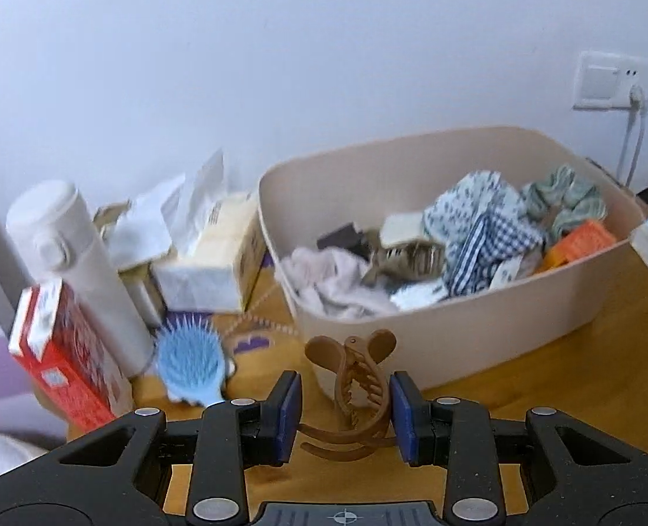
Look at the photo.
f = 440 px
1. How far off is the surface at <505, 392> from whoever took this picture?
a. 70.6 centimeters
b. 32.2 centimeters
b
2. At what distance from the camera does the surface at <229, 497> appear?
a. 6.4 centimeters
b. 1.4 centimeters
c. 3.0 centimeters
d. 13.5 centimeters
a
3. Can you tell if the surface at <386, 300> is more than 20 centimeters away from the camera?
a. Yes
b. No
a
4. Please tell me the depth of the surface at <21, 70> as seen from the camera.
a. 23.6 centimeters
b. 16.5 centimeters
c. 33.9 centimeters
c
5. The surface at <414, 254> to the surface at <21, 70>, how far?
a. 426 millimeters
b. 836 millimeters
a
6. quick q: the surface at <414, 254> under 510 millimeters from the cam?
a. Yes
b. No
a
